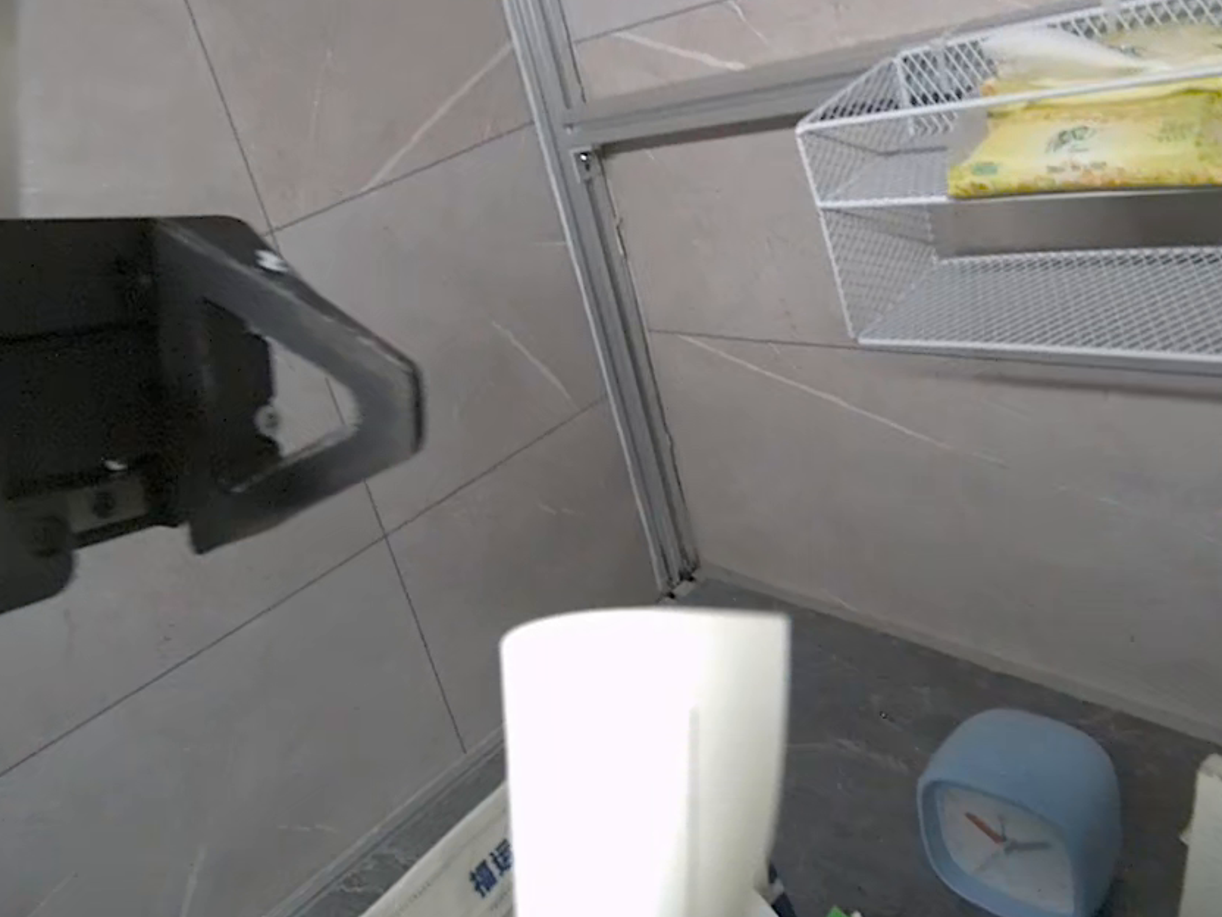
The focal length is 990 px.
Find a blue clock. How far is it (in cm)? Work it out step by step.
Position in the image: (1022, 776)
Opposite edges: (979, 905), (1069, 726)
Size in pixels = √((1069 - 979)² + (905 - 726)²) = 200 px
Actual size ≈ 11.0 cm
Distance = focal length × actual size / size in pixels = 990 × 11.0 / 200 = 54.5 cm
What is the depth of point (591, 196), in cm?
89.7
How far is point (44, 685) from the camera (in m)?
0.686
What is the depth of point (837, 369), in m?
0.776
